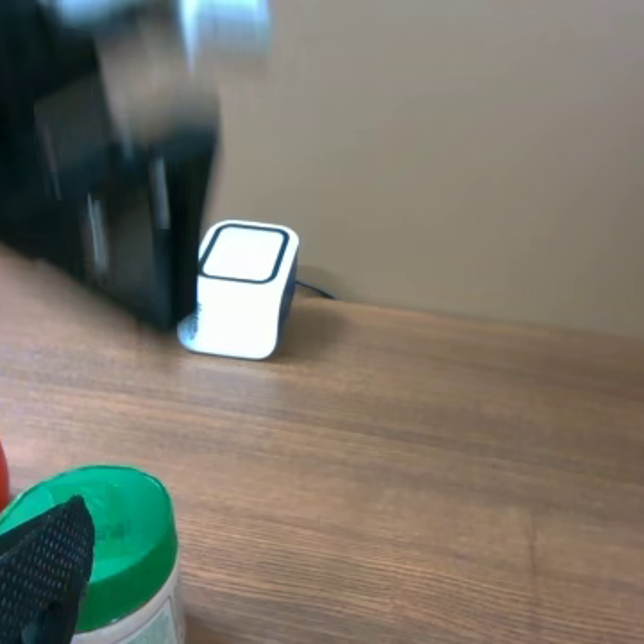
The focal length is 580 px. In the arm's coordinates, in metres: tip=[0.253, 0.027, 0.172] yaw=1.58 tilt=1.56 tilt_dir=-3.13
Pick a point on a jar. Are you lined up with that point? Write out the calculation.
Jar: pixel (133, 600)
Where the gripper would land, going straight down: below the image
Error right in the image ≈ -0.074 m
Error up in the image ≈ 0.070 m
Image right, in the arm's axes = (cos(yaw), sin(yaw)) = (cos(1.58), sin(1.58)) = (-0.009, 1.000)
Image up, in the arm's axes = (-sin(yaw), cos(yaw)) = (-1.000, -0.009)
Move = error right × image right + error up × image up = -0.074 × (-0.009, 1.000) + 0.070 × (-1.000, -0.009) = (-0.069, -0.075) m
Target = tip + move = (0.253, 0.027) + (-0.069, -0.075) = (0.184, -0.048) m
Length of the move = √((-0.069)² + (-0.075)²) = 0.102 m
Lined up (within 0.02 m)? 0.102 ≥ 0.02, so no
